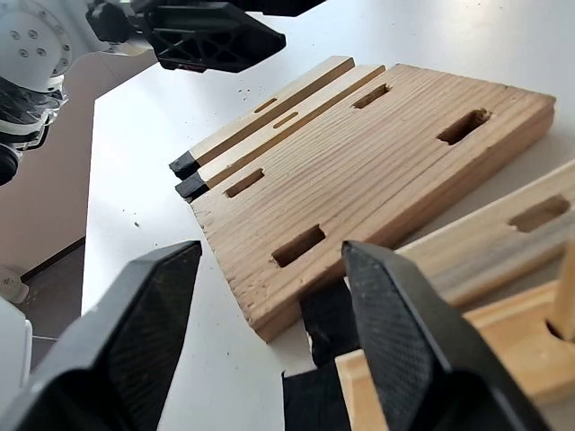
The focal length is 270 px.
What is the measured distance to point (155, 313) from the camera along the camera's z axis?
68 mm

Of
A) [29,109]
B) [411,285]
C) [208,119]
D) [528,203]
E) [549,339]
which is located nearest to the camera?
[411,285]

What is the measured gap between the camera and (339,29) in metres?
0.422

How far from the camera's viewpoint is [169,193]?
305mm

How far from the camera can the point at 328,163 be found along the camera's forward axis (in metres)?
0.206

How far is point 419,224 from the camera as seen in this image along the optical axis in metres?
0.167

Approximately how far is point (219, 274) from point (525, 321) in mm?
177

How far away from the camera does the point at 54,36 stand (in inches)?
8.13

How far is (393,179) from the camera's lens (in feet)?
0.573

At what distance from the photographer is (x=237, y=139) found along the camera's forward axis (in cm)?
29.7

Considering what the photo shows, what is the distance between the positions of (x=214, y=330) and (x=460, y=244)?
15.4 centimetres

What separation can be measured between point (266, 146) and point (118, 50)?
0.144m

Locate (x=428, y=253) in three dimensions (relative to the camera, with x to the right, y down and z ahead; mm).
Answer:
(76, 12, 142)

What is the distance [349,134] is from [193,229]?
0.159 meters

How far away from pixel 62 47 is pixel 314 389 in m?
0.304

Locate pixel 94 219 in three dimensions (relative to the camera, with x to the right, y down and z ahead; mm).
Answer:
(-221, -14, 326)

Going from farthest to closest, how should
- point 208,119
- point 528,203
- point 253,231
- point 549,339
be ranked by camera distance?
1. point 208,119
2. point 253,231
3. point 528,203
4. point 549,339

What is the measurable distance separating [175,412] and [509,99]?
0.287 metres

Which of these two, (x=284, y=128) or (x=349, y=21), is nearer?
(x=284, y=128)

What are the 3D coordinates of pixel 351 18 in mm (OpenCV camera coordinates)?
(111, -334, 428)

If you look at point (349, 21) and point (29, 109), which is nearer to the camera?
point (29, 109)

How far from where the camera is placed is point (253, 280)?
0.540 ft

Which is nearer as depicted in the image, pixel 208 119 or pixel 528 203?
pixel 528 203
